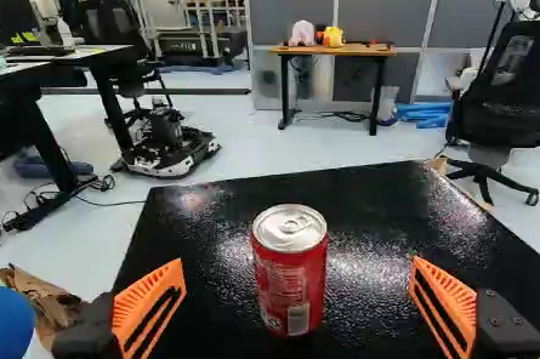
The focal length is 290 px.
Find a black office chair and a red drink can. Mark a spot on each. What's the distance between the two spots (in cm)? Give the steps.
Black office chair: pixel (519, 83), depth: about 142.3 cm
Red drink can: pixel (290, 274), depth: about 20.1 cm
Offset in the image plane: about 129.5 cm
Depth offset = 142.3 - 20.1 = 122.2 cm
Distance = sqrt(offset in the image plane^2 + depth offset^2) = sqrt(129.5^2 + 122.2^2) = 178.1 cm
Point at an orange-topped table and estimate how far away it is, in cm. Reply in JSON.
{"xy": [330, 51], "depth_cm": 231.4}
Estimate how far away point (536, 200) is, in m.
1.802
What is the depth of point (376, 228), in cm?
36.8
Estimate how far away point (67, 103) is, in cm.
360.1
